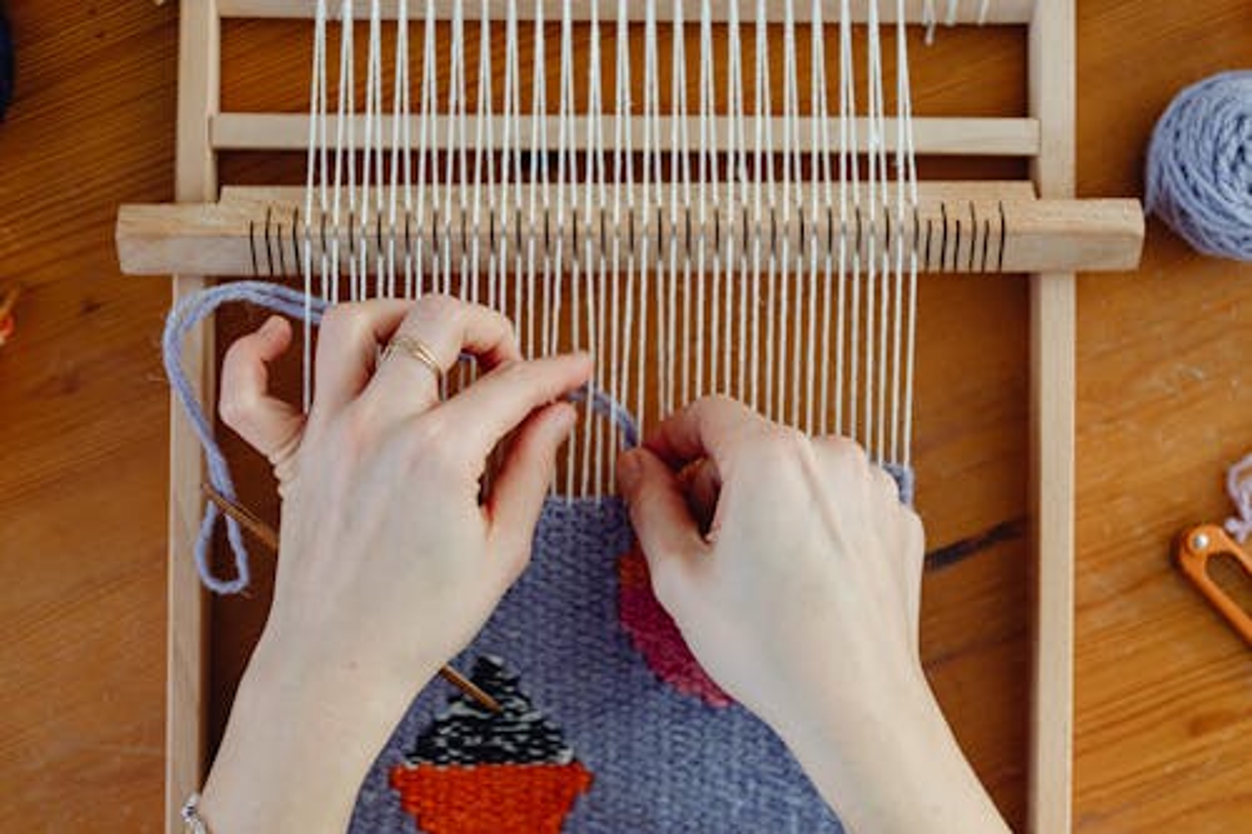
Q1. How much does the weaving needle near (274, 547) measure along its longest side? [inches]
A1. Around 4.8 inches, longest side.

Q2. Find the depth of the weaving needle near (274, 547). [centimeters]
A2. 76.6 centimeters.

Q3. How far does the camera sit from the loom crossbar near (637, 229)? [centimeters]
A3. Roughly 77.8 centimeters.

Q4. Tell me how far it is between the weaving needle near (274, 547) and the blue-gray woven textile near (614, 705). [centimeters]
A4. Just about 12.8 centimeters.

